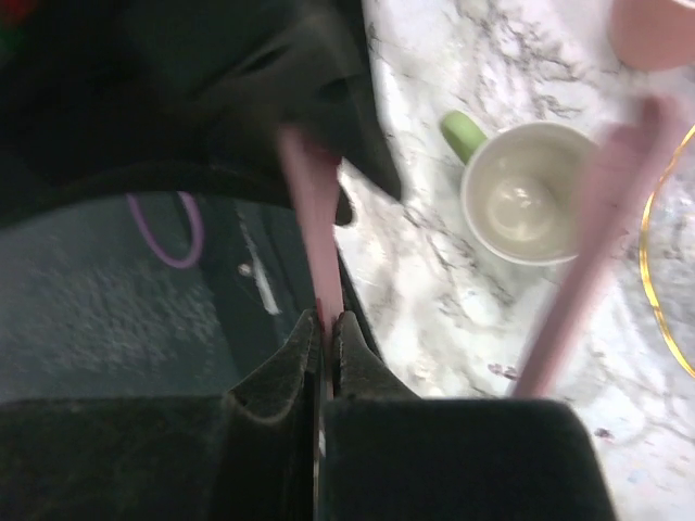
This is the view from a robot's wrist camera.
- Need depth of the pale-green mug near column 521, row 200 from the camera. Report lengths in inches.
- Approximately 12.8 in
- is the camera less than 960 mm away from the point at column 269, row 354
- Yes
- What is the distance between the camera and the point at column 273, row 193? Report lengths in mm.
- Approximately 129 mm
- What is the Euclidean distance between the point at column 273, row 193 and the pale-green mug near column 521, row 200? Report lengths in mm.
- Approximately 251 mm
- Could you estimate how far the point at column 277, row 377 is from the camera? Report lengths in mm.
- Approximately 87 mm
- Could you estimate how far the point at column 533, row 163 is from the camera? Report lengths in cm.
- Approximately 29.8 cm
